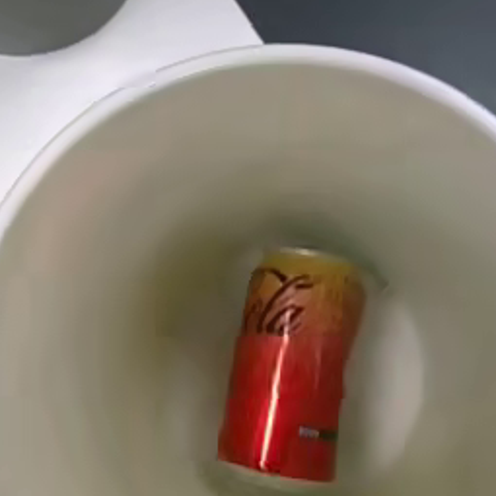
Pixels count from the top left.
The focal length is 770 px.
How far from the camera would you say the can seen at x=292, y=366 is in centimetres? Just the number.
38.1
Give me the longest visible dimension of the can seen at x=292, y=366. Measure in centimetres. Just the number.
11.3
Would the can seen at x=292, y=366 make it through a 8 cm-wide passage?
Yep
